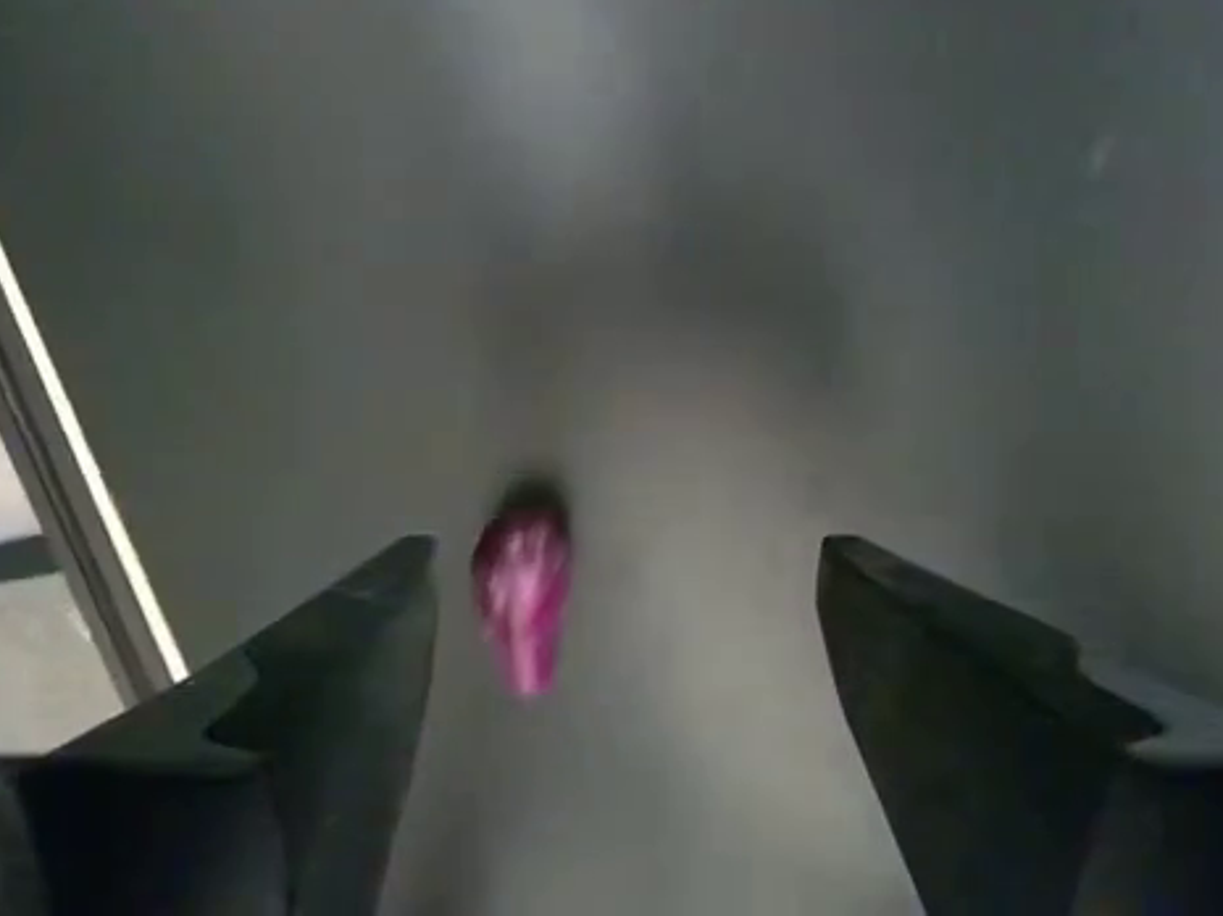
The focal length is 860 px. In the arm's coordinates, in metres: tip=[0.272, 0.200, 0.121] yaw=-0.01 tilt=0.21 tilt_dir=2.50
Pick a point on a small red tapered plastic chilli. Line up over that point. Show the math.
Small red tapered plastic chilli: pixel (524, 551)
Where the gripper would land: (687, 399)
Error right in the picture ≈ -0.039 m
Error up in the picture ≈ -0.035 m
Picture right, in the arm's axes = (cos(yaw), sin(yaw)) = (cos(-0.01), sin(-0.01)) = (1.000, -0.010)
Picture up, in the arm's axes = (-sin(yaw), cos(yaw)) = (0.010, 1.000)
Move = error right × picture right + error up × picture up = -0.039 × (1.000, -0.010) + (-0.035) × (0.010, 1.000) = (-0.039, -0.035) m
Goal = tip + move = (0.272, 0.200) + (-0.039, -0.035) = (0.233, 0.165) m
Distance to move = √((-0.039)² + (-0.035)²) = 0.052 m
Lined up before moving (within 0.02 m)? 0.052 ≥ 0.02, so no
